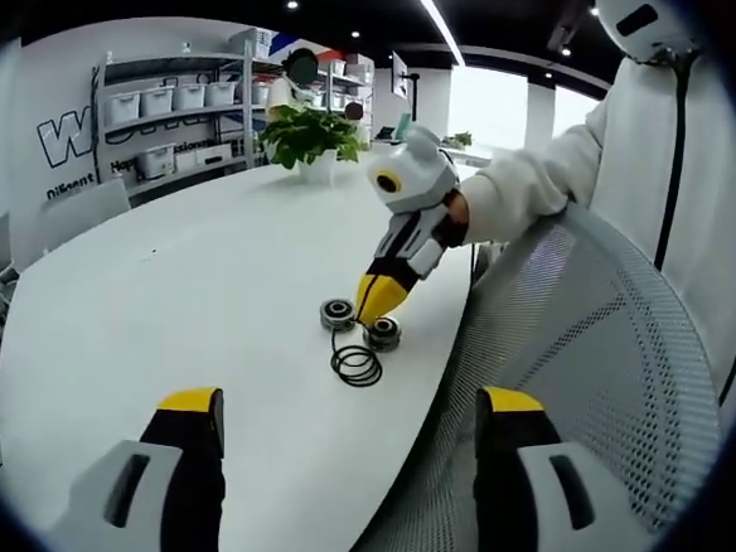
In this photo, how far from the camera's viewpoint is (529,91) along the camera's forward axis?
3653 millimetres

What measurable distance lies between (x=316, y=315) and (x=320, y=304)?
0.02m

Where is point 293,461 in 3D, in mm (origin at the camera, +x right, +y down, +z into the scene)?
(-58, 148, 169)

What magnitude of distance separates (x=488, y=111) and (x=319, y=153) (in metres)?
5.20

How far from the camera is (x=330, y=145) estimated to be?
852mm

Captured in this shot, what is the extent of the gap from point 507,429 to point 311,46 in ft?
15.91

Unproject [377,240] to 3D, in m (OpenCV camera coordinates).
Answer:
(0.019, -0.071, 0.522)

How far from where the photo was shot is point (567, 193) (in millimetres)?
259

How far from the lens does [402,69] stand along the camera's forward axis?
1.78 meters

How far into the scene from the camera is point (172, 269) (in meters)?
0.40

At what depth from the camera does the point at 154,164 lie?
156.1 cm

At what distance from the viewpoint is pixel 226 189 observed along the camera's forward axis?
89.3cm

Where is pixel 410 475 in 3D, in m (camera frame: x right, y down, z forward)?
(0.037, 0.168, 0.177)

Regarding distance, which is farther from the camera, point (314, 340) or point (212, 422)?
point (314, 340)

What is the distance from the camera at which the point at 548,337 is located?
7.57 inches

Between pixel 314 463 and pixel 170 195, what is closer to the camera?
pixel 314 463

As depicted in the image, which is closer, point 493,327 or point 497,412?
point 497,412

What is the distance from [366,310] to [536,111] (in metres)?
5.90

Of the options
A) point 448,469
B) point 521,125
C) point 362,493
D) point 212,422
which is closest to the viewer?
point 212,422

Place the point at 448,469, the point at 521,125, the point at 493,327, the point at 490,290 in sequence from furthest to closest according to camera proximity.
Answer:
1. the point at 521,125
2. the point at 490,290
3. the point at 493,327
4. the point at 448,469

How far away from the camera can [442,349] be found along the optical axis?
0.933 ft

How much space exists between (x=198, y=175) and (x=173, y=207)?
1955 mm

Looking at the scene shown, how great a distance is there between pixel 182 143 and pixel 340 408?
3.06 meters
